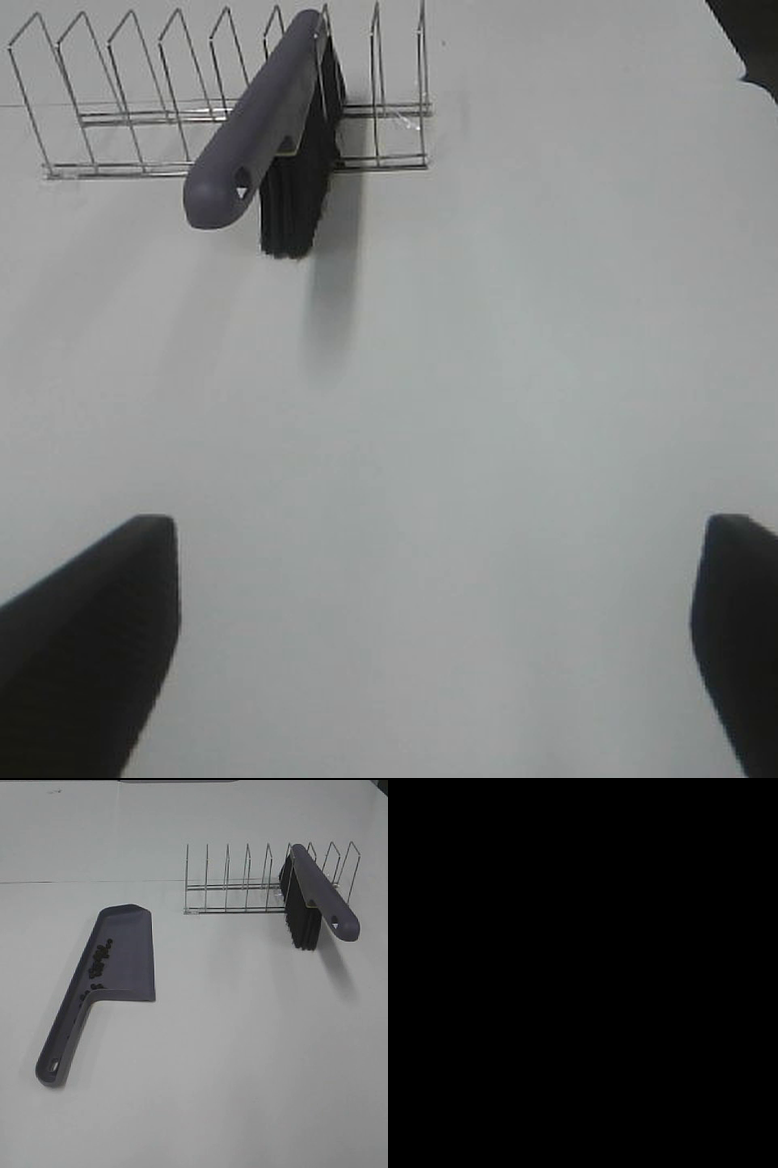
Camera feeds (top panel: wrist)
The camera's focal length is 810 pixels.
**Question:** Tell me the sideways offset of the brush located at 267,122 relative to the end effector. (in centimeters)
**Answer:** 8.4 cm to the left

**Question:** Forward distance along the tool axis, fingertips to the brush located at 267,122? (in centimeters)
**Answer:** 35.7 cm

